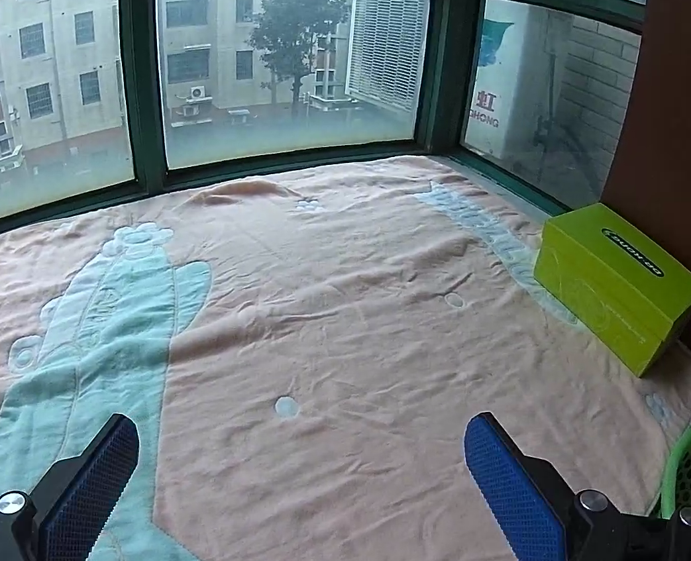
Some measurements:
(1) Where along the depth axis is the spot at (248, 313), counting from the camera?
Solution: 40.0 cm.
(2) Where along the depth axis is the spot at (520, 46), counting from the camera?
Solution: 86.7 cm.
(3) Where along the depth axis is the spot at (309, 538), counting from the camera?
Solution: 23.0 cm.
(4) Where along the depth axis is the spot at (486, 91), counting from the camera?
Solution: 100.5 cm.
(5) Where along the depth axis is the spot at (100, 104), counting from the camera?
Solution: 51.9 cm.
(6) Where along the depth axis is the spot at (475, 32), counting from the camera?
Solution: 75.2 cm.
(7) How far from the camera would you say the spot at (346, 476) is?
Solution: 27.1 cm.
